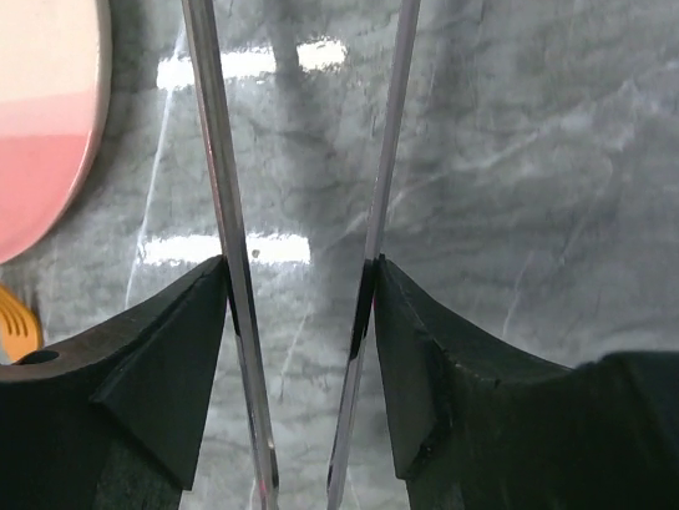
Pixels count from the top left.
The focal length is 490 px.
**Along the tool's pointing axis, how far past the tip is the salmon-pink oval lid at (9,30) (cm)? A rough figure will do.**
Roughly 9 cm ahead of the tips.

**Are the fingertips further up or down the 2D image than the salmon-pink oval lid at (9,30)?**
In the 2D image, the fingertips appear further down.

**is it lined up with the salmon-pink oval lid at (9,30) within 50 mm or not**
no

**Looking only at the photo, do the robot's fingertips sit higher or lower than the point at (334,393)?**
The robot's fingertips are higher in the photo.

